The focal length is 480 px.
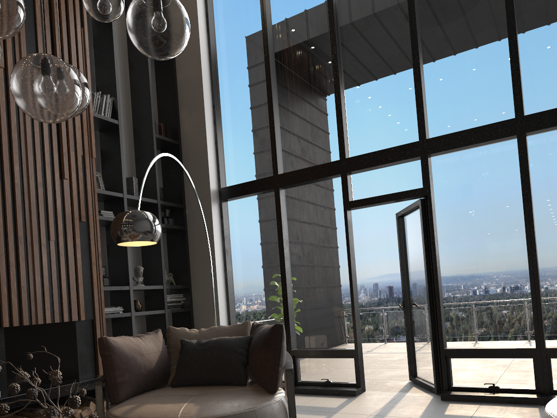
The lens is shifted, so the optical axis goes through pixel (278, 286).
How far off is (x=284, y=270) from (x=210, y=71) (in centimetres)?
278

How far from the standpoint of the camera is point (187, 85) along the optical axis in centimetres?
605

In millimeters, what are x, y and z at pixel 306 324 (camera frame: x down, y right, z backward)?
(435, 324, -5512)

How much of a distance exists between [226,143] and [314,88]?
1.34 metres

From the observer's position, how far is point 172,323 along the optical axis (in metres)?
6.21

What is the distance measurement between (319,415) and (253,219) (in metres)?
2.64

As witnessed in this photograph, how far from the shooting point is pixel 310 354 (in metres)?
5.38

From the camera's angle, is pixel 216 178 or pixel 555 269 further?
pixel 216 178

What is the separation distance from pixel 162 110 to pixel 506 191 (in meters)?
4.31

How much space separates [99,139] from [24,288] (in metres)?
2.20

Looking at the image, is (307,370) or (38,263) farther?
(307,370)

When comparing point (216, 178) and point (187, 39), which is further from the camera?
point (216, 178)

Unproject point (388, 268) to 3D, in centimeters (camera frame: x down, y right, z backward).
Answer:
(-89, 528, -2280)

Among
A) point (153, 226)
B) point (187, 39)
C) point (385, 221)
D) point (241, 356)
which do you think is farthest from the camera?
point (385, 221)

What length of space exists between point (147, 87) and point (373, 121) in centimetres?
277

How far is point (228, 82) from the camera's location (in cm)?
605

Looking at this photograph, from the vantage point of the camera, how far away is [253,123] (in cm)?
586

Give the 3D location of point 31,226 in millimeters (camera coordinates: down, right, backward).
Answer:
(-522, -2154, -4157)

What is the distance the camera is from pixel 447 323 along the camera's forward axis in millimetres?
4685

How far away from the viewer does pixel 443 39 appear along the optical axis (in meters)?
4.66

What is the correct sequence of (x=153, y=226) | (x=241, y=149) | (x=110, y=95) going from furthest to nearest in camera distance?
(x=241, y=149)
(x=110, y=95)
(x=153, y=226)

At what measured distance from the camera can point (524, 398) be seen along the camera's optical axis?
13.5 ft

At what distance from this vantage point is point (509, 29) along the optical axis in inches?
168
